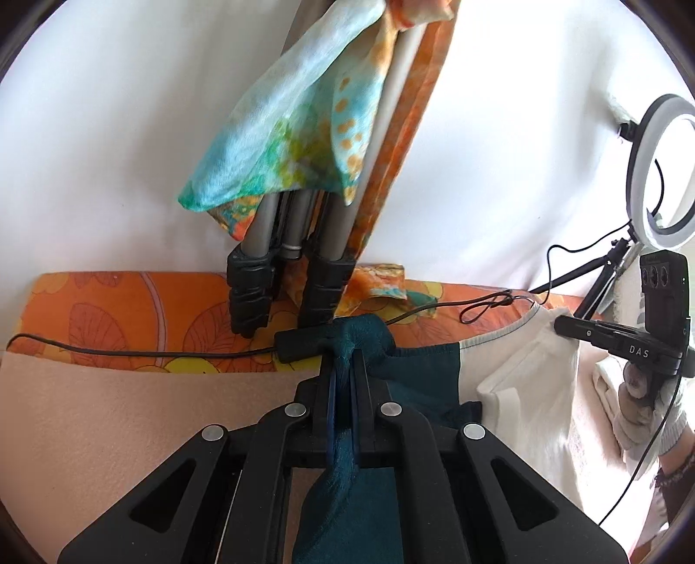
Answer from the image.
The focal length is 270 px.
Prompt: Going by depth from the camera, is the beige blanket seen at (130, 404) the nearer one relative to the colourful scarf seen at (296, 130)? Yes or no?
Response: no

Prompt: Compare the depth of the spot at (253, 416) and the adapter seen at (300, 345). Which is farther?
Response: The adapter seen at (300, 345).

Prompt: How far would I have to move to get from the adapter seen at (300, 345) to the beige blanket seen at (130, 404) in a straight line?
Response: approx 13.4 centimeters

Prompt: At what distance from the camera does the orange leaf-print cloth seen at (130, 317) appear?
Response: Roughly 17.0 centimeters.

Prompt: Find the distance between the orange leaf-print cloth seen at (130, 317) and the colourful scarf seen at (296, 130).
Response: 19.6 centimeters

